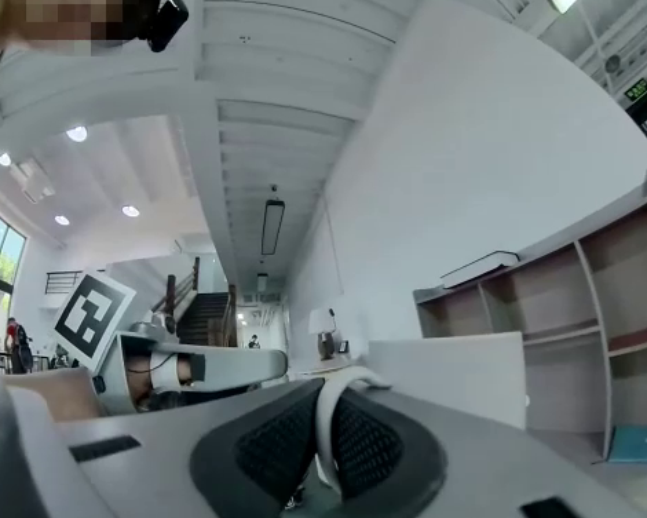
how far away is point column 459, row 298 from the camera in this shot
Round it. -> 0.8 m
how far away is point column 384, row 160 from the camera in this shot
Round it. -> 1.3 m
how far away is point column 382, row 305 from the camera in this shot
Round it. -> 1.3 m
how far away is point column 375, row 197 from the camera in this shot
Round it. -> 1.4 m
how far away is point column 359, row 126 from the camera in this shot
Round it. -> 1.6 m
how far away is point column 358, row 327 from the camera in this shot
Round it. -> 1.6 m
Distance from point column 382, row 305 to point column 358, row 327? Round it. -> 0.4 m
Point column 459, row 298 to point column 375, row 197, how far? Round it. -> 0.9 m
